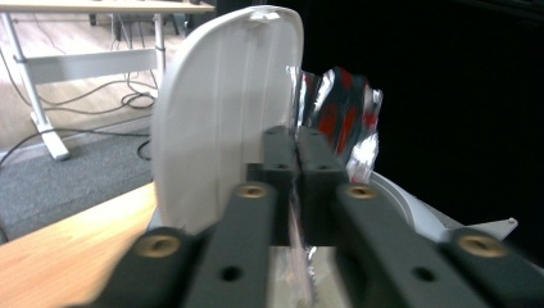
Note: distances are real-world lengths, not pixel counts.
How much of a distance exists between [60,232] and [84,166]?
1.171m

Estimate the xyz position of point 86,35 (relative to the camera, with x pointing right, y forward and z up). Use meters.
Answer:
(-1.965, 2.940, 1.263)

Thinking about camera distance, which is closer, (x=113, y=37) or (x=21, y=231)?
(x=21, y=231)

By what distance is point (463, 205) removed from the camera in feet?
3.353

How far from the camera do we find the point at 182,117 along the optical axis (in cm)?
11.0

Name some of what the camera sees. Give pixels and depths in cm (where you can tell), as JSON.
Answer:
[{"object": "foil", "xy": [340, 121]}, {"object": "lid", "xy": [218, 109], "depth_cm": 13.6}]

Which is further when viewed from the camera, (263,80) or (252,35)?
(263,80)

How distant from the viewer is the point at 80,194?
4.134 ft

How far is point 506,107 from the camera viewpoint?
86.7 centimetres

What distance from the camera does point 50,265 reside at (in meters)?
0.381

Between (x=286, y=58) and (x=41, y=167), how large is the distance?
1630mm

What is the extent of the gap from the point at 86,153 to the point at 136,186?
0.398 meters

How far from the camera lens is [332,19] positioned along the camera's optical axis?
123.1 centimetres

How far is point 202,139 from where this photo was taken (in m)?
0.128

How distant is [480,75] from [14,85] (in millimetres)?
2610

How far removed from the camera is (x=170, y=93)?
0.098 metres

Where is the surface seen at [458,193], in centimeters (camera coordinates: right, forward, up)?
(69.8, 102.3, -14.7)

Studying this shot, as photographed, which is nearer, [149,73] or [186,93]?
[186,93]
